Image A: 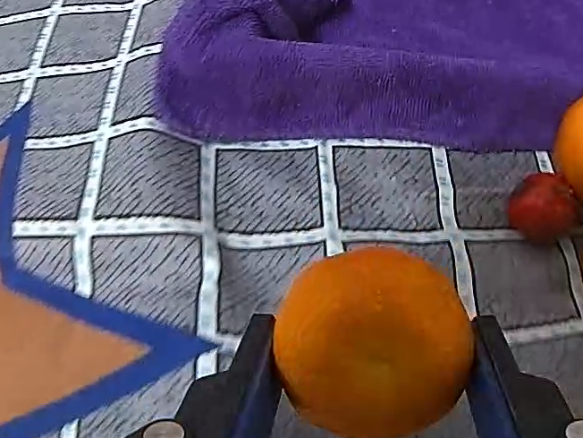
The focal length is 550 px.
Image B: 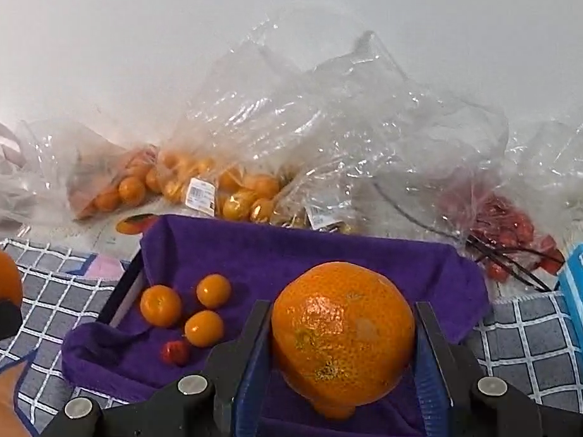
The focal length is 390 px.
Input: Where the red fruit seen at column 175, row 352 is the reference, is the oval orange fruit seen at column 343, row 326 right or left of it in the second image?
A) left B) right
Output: B
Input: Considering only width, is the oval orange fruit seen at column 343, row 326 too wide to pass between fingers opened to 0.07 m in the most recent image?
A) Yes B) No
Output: B
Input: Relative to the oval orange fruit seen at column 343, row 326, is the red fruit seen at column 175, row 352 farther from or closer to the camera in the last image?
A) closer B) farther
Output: B
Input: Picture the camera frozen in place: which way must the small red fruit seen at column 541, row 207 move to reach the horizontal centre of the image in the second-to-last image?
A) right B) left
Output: B
